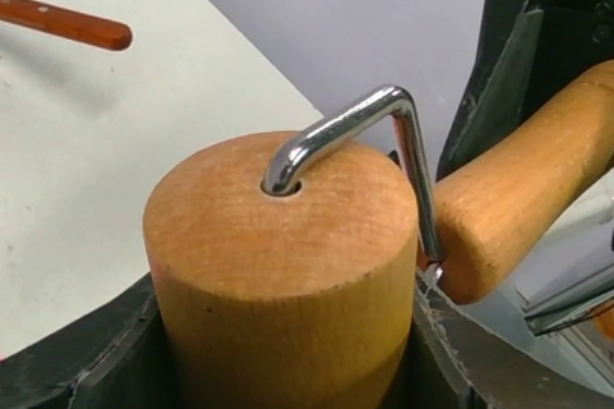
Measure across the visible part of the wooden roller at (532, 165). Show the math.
Actual span ≈ 2.3 cm
Opposite edges: (506, 139), (570, 203)
Apparent span = √((570 - 506)² + (203 - 139)²) = 91 px
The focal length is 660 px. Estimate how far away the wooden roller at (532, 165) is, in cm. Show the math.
Depth = focal length × actual span / apparent span = 660 × 2.3 / 91 = 16.7 cm
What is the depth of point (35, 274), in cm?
46.2
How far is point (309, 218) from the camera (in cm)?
9.1
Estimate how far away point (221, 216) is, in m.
0.093
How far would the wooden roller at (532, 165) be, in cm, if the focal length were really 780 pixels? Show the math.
Depth = focal length × actual span / apparent span = 780 × 2.3 / 91 = 19.7 cm
